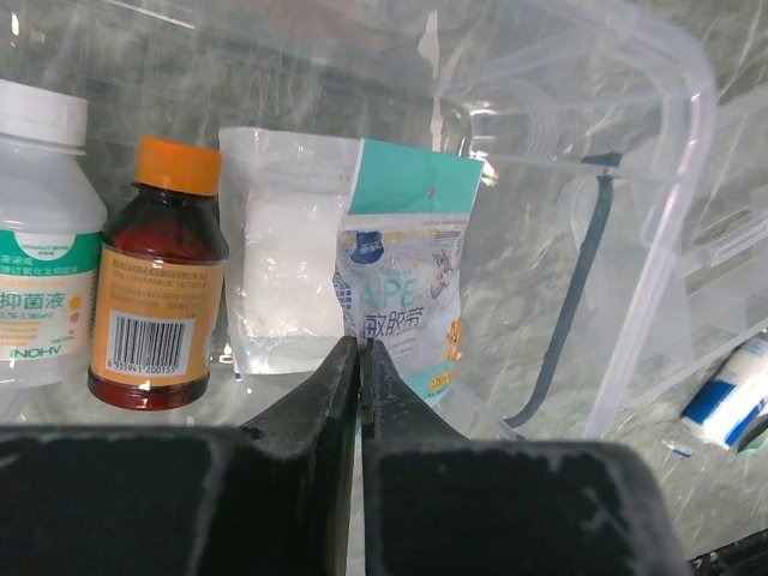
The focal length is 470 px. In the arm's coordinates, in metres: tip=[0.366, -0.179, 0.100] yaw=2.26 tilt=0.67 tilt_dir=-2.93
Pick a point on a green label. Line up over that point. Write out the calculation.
Green label: at (28, 255)
Going straight down, the gripper lands at: (332, 288)
Offset right in the picture ≈ -0.106 m
Offset up in the picture ≈ 0.030 m
Picture right, in the arm's axes = (cos(yaw), sin(yaw)) = (cos(2.26), sin(2.26)) = (-0.636, 0.772)
Picture up, in the arm's axes = (-sin(yaw), cos(yaw)) = (-0.772, -0.636)
Move = offset right × picture right + offset up × picture up = -0.106 × (-0.636, 0.772) + 0.030 × (-0.772, -0.636) = (0.044, -0.101) m
Goal = tip + move = (0.366, -0.179) + (0.044, -0.101) = (0.410, -0.280) m
Distance to move = √(0.044² + (-0.101)²) = 0.110 m
Lined up already (within 0.02 m)? 0.110 ≥ 0.02, so no
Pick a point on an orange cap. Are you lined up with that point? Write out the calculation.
Orange cap: at (169, 165)
Going straight down, the gripper lands at: (332, 288)
Offset right in the picture ≈ -0.062 m
Offset up in the picture ≈ 0.057 m
Picture right, in the arm's axes = (cos(yaw), sin(yaw)) = (cos(2.26), sin(2.26)) = (-0.636, 0.772)
Picture up, in the arm's axes = (-sin(yaw), cos(yaw)) = (-0.772, -0.636)
Move = offset right × picture right + offset up × picture up = -0.062 × (-0.636, 0.772) + 0.057 × (-0.772, -0.636) = (-0.005, -0.084) m
Goal = tip + move = (0.366, -0.179) + (-0.005, -0.084) = (0.361, -0.263) m
Distance to move = √((-0.005)² + (-0.084)²) = 0.084 m
Lined up (within 0.02 m)? 0.084 ≥ 0.02, so no
